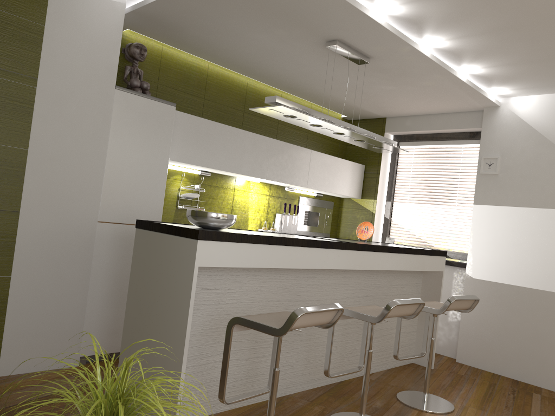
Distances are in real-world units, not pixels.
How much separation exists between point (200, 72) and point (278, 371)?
125 inches

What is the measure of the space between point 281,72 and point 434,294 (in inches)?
103

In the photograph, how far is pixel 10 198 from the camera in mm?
3111

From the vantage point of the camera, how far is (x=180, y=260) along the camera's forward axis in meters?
2.63

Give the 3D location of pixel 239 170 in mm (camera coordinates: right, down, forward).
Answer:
(-369, -364, 4647)

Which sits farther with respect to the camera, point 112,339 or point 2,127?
point 112,339

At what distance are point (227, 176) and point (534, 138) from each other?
3052 mm

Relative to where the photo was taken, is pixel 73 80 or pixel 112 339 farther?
pixel 112 339

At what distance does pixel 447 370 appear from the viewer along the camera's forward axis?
462 cm

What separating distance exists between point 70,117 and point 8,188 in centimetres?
63

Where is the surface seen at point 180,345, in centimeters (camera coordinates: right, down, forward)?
(-52, 73, 255)

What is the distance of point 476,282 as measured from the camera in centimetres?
491

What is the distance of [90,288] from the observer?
3537 millimetres

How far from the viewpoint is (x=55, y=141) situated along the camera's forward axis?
3.29m

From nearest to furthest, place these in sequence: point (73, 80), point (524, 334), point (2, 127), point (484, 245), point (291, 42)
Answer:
1. point (2, 127)
2. point (73, 80)
3. point (291, 42)
4. point (524, 334)
5. point (484, 245)

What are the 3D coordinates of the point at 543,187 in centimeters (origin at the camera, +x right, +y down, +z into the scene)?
(253, -19, 457)

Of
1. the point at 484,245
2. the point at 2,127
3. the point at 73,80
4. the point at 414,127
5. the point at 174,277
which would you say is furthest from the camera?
the point at 414,127

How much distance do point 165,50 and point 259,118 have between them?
4.21 ft

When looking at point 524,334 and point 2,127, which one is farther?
point 524,334

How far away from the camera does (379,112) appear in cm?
577

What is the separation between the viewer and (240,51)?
4.22 metres

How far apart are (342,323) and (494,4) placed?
2.50m

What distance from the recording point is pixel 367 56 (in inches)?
156
